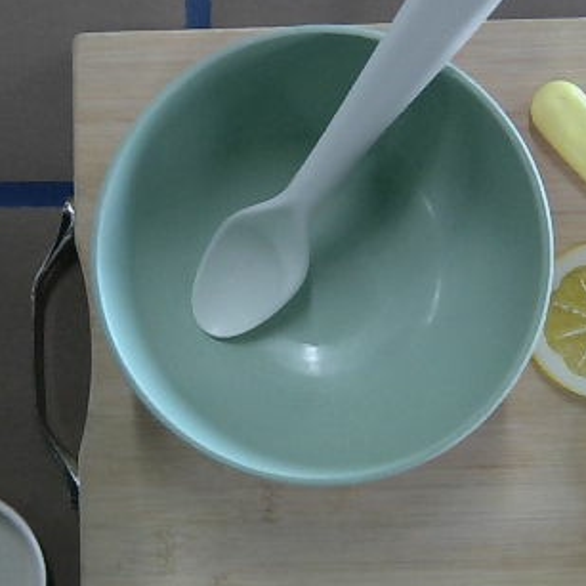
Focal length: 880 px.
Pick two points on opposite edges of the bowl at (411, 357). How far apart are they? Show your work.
True span ≈ 13.5 cm
Opposite edges: (323, 27), (323, 483)
Apparent span = 483 − 27 = 456 px
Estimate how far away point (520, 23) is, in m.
0.330
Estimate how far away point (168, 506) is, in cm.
32.9
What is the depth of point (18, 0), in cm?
35.2
